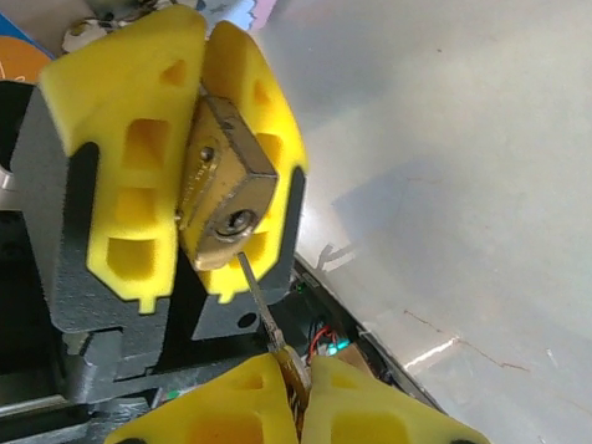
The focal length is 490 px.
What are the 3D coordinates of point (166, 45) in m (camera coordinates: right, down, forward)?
(-0.026, -0.035, 0.096)

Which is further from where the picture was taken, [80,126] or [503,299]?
[503,299]

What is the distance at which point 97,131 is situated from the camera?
9.1 cm

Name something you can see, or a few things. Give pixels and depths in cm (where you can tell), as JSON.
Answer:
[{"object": "key", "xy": [266, 309]}, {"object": "keyhole", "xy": [234, 224], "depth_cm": 10.2}, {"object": "padlock", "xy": [222, 178], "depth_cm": 9.6}]

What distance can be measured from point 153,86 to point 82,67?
0.049ft

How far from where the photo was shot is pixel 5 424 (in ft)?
0.359

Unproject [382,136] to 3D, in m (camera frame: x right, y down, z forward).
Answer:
(0.028, -0.028, 0.158)

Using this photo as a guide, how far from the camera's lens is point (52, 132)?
0.309 feet

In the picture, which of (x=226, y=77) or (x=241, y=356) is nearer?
(x=226, y=77)

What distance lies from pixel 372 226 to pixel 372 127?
66 mm

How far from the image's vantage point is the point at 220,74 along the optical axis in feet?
0.360

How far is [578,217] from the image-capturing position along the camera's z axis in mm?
90

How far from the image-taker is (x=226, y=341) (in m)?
0.134

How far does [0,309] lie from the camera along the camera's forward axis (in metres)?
0.120

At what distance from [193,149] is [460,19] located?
6.0 centimetres

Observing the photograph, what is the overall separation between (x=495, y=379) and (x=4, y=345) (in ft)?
0.497

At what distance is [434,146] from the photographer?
0.129 metres

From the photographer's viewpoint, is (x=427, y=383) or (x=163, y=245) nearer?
(x=163, y=245)
